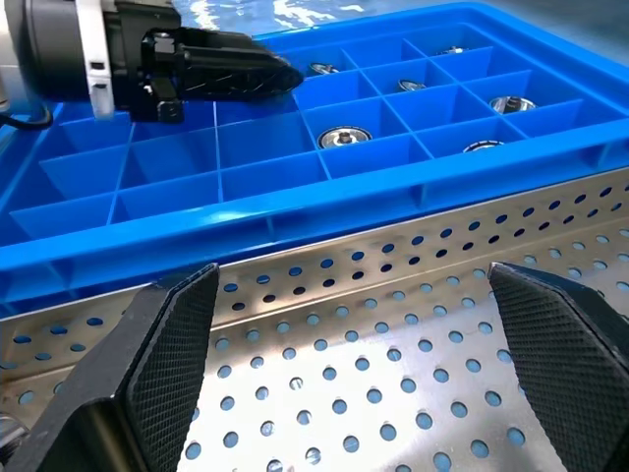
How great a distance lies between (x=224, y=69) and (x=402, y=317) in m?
0.158

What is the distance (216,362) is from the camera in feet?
0.567

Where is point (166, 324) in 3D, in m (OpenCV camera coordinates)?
(-0.026, 0.016, 0.069)

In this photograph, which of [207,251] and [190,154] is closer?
[207,251]

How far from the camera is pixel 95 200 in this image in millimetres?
205

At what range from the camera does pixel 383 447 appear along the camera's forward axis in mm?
145

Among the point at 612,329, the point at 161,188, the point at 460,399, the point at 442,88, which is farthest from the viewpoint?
the point at 442,88

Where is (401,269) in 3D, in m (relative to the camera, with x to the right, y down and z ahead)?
(0.046, 0.016, 0.192)

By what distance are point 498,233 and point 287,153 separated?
13.5 cm

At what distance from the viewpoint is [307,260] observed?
6.73 inches

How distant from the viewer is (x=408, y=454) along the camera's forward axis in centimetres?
14.3

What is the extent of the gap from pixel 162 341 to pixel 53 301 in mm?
130

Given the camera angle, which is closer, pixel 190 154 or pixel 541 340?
pixel 541 340

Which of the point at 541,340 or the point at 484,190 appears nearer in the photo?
the point at 541,340

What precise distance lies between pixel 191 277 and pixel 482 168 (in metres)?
0.133

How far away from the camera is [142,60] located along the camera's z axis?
0.191 m

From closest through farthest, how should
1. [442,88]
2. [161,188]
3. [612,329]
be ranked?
1. [612,329]
2. [161,188]
3. [442,88]

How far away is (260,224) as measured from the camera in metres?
0.170

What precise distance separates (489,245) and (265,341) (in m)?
0.122

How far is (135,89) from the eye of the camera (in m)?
0.196

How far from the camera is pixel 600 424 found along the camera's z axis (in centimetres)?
6.3

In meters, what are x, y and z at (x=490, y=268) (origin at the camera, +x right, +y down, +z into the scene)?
(0.048, 0.009, 0.102)
